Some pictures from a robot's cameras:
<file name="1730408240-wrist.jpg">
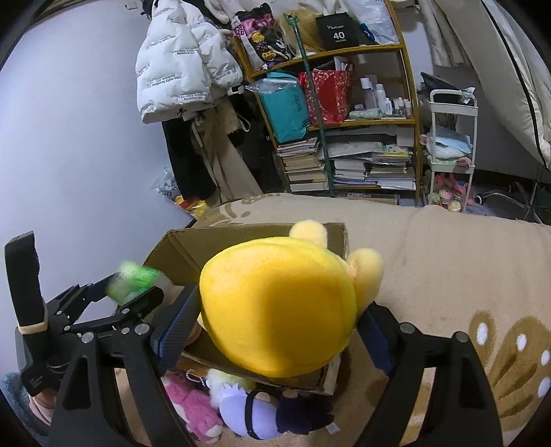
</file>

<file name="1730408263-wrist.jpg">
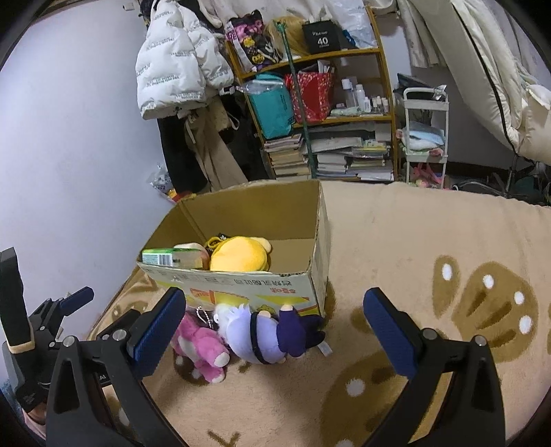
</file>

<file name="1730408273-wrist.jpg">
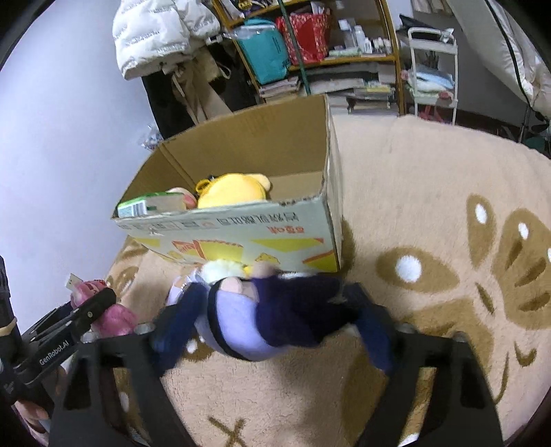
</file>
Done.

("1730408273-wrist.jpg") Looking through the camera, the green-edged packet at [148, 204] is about one hundred seventy-six millimetres away.
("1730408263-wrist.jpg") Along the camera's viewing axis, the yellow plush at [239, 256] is two hundred ninety-nine millimetres out.
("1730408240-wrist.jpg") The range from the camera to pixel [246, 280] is eighty-seven millimetres.
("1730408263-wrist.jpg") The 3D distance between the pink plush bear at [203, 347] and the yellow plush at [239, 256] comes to one hundred thirty-seven millimetres.
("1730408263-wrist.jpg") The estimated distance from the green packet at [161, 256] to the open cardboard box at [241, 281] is one hundred eighteen millimetres.
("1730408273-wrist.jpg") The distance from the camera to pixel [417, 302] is one hundred fifty-one millimetres.
